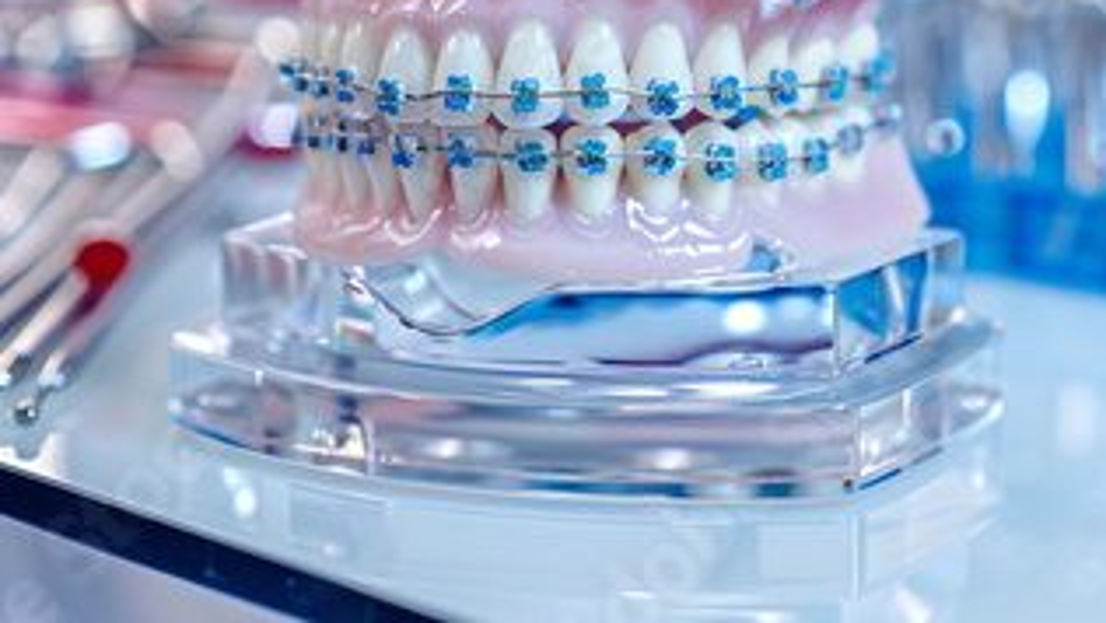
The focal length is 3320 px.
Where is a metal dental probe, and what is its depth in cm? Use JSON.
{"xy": [152, 204], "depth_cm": 38.1}
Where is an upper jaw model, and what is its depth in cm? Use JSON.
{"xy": [600, 64], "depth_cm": 31.0}
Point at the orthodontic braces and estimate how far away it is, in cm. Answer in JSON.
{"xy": [589, 148], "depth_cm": 31.0}
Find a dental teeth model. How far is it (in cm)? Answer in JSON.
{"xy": [600, 190], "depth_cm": 31.1}
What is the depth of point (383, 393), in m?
0.312
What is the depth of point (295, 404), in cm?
31.8
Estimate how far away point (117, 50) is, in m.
0.466
